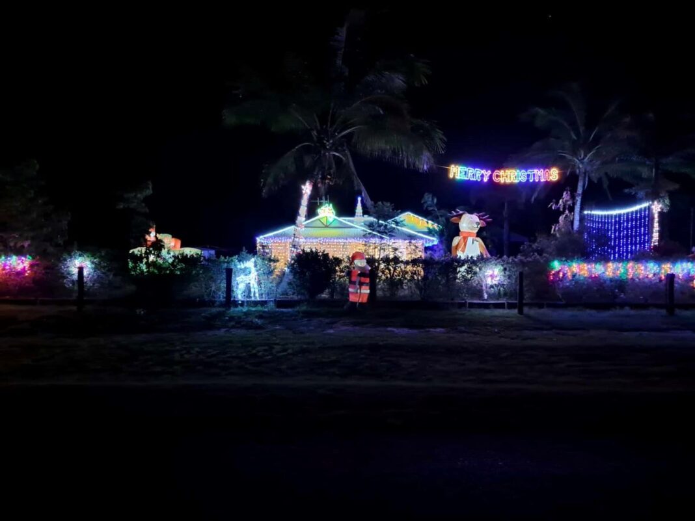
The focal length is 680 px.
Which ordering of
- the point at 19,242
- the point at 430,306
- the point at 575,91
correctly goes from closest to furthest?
the point at 430,306, the point at 19,242, the point at 575,91

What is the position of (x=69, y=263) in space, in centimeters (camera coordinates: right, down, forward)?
(-959, 9, 2361)

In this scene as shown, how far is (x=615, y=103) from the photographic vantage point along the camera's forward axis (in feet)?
107

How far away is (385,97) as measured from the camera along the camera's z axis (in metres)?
22.4

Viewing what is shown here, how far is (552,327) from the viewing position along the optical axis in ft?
48.5

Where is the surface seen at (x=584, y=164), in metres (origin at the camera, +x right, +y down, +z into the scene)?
(11.75, -4.79, 33.97)

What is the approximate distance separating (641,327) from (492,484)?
11.1 meters

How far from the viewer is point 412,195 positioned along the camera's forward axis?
154 ft

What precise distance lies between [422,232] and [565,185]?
1613 cm

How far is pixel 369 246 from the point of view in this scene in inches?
938

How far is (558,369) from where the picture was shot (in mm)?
9719

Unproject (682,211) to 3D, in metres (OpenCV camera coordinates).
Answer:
(19.26, -2.80, 39.25)

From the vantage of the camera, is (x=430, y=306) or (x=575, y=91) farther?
(x=575, y=91)

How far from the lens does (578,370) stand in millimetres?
9609

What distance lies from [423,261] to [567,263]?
4612 millimetres

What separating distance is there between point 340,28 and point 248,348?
14.3m

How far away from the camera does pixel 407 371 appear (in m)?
9.62

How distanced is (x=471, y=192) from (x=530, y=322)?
28236 millimetres

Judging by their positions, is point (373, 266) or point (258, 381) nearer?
point (258, 381)

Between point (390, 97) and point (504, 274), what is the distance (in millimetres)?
6873

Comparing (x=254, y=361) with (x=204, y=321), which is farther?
(x=204, y=321)

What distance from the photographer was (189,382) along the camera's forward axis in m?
8.71

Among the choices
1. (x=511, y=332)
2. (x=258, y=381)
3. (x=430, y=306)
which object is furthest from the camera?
(x=430, y=306)
